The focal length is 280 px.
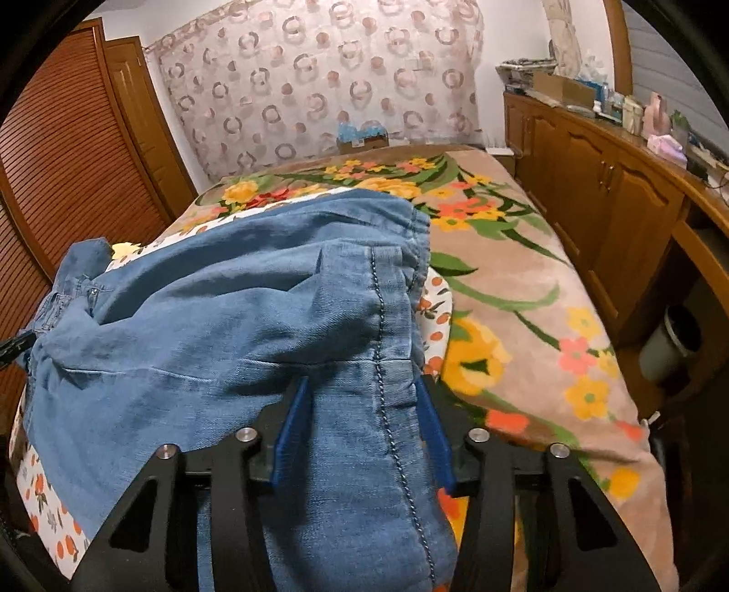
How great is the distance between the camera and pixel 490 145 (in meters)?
1.607

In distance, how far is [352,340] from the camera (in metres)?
0.137

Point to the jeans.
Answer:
[228, 328]

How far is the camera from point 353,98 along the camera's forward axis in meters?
1.439

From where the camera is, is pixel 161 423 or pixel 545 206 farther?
pixel 545 206

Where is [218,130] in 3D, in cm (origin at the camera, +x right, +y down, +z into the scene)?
(-108.4, -133.0, 157.2)

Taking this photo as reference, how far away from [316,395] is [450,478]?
0.075m

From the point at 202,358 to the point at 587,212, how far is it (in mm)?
1330

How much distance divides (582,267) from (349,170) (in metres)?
1.070

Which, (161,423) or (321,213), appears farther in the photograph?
(321,213)

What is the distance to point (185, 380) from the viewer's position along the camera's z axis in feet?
0.407

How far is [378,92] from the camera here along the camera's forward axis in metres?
1.407

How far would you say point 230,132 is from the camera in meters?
1.590

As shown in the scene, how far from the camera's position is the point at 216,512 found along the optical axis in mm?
45

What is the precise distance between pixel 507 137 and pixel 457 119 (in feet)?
1.228

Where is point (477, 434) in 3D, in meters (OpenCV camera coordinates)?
(0.032, 0.036, 0.075)

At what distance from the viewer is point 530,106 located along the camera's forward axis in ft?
3.496

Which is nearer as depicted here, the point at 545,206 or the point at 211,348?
the point at 211,348
